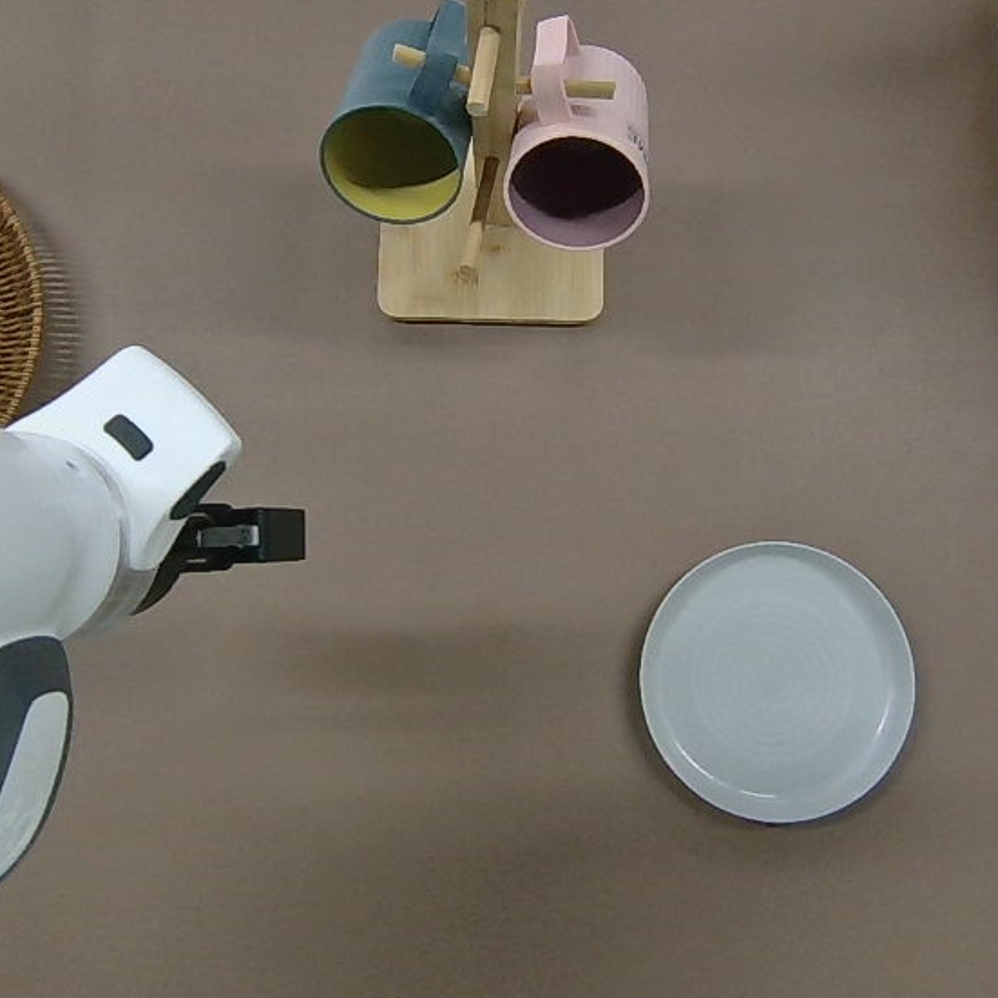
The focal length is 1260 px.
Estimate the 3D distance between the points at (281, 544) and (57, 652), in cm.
18.4
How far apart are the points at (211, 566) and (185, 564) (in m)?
0.05
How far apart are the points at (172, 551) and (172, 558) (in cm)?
0.3
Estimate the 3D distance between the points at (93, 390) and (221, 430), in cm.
5.5
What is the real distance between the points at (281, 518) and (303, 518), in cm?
3.0
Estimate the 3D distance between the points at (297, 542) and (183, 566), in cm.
7.8
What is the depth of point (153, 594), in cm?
56.9
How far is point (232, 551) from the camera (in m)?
0.64
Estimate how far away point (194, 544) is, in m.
0.59
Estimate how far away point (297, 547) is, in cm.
64.3
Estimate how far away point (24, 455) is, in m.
0.44
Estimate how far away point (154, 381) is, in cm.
52.1
